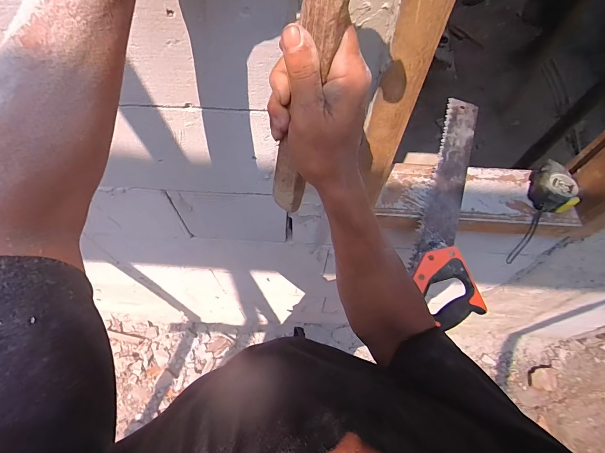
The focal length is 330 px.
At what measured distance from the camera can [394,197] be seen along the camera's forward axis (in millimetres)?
637

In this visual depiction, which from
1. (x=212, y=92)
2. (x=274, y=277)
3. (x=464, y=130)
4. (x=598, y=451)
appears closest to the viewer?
(x=212, y=92)

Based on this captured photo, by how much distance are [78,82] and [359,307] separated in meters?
0.326

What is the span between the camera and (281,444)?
0.205m

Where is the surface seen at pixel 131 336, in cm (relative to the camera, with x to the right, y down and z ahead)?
(-74.6, 48.2, 145.8)

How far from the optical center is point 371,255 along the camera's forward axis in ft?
1.096

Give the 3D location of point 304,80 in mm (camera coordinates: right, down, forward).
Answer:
(2, -101, 232)

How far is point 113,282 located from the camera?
1.427m

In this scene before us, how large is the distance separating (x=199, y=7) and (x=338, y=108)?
0.690 ft

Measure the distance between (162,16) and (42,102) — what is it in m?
0.185

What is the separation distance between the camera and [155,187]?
0.631 meters

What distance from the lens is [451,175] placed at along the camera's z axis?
0.660 meters

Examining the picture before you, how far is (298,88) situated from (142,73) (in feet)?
0.888

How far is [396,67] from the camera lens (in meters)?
0.365

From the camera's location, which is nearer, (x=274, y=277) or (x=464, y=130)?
(x=464, y=130)

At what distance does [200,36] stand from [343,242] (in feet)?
0.878

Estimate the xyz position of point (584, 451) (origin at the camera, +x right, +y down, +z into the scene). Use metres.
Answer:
(1.037, 0.830, 1.231)

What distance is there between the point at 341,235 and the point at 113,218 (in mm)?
618

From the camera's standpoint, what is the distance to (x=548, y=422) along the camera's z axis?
127.3cm

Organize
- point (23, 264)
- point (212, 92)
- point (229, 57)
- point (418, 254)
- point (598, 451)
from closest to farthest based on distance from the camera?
point (23, 264) → point (229, 57) → point (212, 92) → point (418, 254) → point (598, 451)

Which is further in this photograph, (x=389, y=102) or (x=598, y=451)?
(x=598, y=451)

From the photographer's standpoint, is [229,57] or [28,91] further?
[229,57]

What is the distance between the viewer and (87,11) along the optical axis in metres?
0.219
